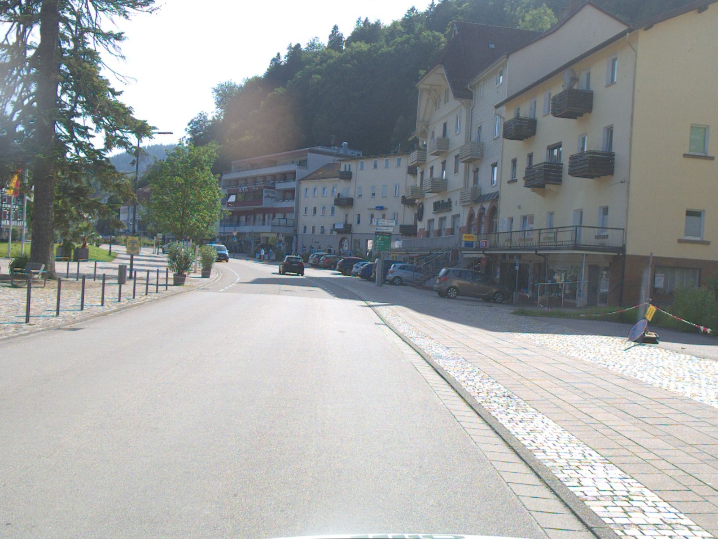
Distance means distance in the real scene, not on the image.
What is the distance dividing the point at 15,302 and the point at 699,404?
17235mm

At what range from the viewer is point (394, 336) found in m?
17.4

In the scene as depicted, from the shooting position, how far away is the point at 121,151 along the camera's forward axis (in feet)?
90.1

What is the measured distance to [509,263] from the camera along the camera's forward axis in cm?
4722

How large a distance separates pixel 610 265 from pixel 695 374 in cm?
2392

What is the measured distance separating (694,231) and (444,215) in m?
30.8

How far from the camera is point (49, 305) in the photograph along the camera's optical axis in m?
19.8

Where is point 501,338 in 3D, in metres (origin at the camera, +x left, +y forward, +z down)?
(-3.37, 17.04, 1.54)

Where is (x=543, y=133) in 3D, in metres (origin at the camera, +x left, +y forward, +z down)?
(-10.87, 42.53, -7.65)

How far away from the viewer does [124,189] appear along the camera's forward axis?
29881mm

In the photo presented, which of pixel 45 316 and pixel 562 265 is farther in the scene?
pixel 562 265

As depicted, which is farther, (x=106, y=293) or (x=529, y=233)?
(x=529, y=233)

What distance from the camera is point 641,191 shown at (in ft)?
108

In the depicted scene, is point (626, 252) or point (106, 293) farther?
point (626, 252)

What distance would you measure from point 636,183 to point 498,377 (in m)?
25.2

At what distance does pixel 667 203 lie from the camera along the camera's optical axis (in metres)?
33.0

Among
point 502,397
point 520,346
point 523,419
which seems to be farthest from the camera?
point 520,346

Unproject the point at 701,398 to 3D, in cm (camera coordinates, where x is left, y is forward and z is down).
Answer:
(-424, 891, 152)

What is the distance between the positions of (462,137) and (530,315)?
34.1 metres

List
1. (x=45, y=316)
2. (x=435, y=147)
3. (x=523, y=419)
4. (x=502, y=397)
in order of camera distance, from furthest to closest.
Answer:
(x=435, y=147), (x=45, y=316), (x=502, y=397), (x=523, y=419)

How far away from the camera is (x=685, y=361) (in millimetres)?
12889

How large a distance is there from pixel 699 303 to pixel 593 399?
54.8ft

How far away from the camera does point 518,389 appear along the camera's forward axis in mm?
9588
